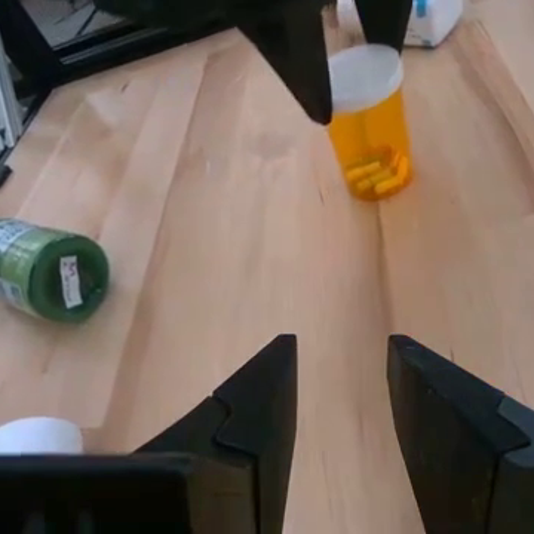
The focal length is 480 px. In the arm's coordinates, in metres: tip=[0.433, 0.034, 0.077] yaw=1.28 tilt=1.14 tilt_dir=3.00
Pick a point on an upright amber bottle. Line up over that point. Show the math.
Upright amber bottle: at (367, 125)
Going straight down, the gripper lands at: (403, 481)
Error right in the picture ≈ 0.011 m, ignoring height (the point only appears left of the landing spot because of the viewpoint)
Error up in the picture ≈ 0.143 m
Picture right, in the arm's axes = (cos(yaw), sin(yaw)) = (cos(1.28), sin(1.28)) = (0.287, 0.958)
Picture up, in the arm's axes = (-sin(yaw), cos(yaw)) = (-0.958, 0.287)
Move = error right × picture right + error up × picture up = 0.011 × (0.287, 0.958) + 0.143 × (-0.958, 0.287) = (-0.134, 0.052) m
Target = tip + move = (0.433, 0.034) + (-0.134, 0.052) = (0.299, 0.086) m
Length of the move = √((-0.134)² + 0.052²) = 0.144 m
Lined up to begin with (within 0.02 m)? 0.144 ≥ 0.02, so no
